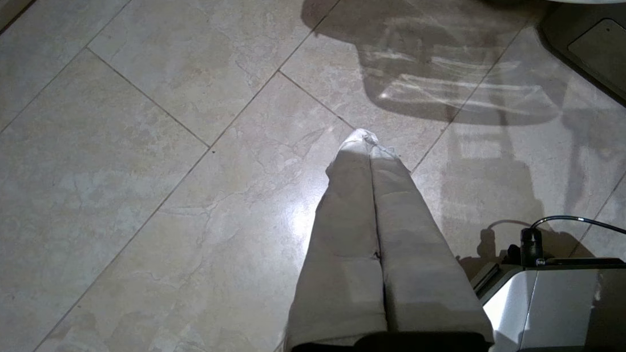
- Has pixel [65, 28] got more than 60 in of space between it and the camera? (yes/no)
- no
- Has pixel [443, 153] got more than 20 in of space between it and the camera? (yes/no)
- yes
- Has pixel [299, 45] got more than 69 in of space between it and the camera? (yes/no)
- no
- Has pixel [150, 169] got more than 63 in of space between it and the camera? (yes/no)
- no
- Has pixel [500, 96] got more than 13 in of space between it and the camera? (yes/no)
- yes
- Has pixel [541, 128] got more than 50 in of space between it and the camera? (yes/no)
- no
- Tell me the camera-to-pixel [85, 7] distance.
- 31.1 in
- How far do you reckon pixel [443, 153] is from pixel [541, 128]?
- 8.3 in
